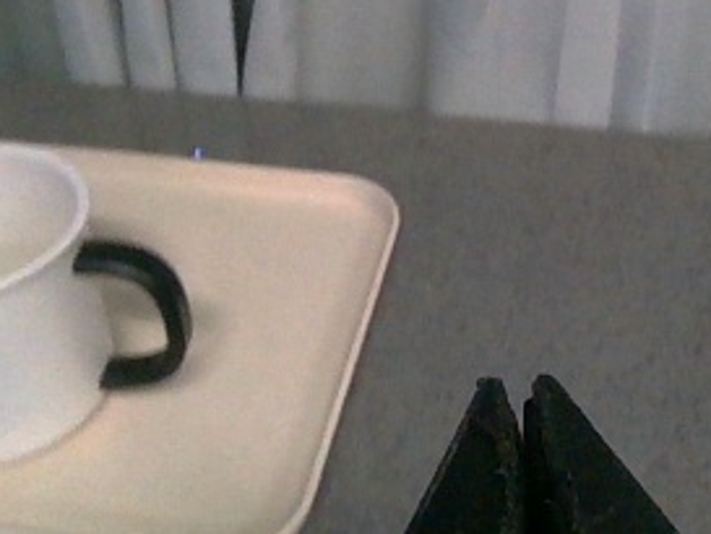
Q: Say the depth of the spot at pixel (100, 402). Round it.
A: Approximately 41 cm
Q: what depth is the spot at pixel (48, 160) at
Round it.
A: Approximately 38 cm
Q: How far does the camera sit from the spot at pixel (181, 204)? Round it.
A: Approximately 51 cm
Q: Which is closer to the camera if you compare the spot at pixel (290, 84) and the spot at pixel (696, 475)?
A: The spot at pixel (696, 475)
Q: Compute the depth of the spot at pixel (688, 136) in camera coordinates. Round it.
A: Approximately 56 cm
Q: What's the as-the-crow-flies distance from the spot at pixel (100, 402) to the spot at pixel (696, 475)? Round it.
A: Approximately 22 cm
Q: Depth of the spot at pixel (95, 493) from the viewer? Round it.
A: Approximately 38 cm
